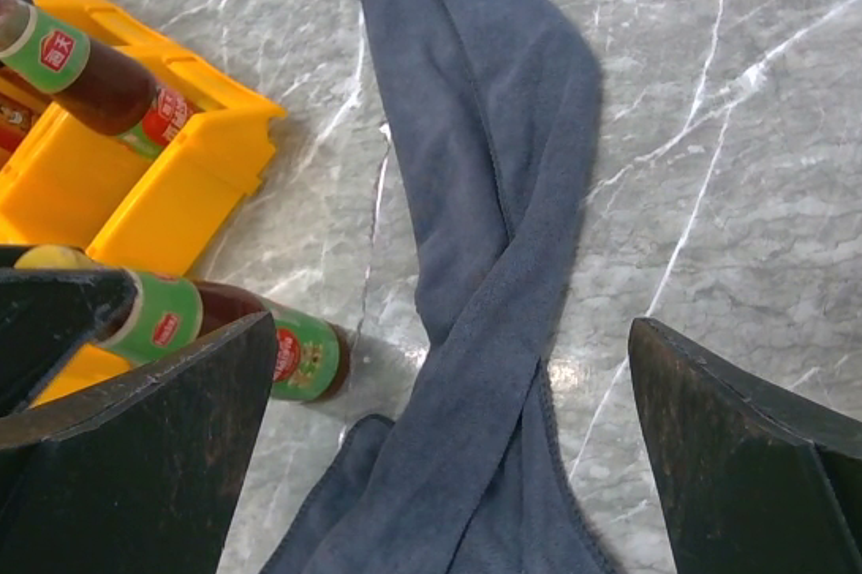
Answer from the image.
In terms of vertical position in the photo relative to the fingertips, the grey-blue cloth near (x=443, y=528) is further down.
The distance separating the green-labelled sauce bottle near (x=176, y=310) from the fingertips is 17.1 centimeters.
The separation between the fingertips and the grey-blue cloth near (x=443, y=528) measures 20.6 centimeters.
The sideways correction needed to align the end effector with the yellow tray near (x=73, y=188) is 28.8 centimeters left.
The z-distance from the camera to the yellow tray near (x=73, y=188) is 45.3 centimeters.
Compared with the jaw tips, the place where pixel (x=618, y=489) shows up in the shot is lower.
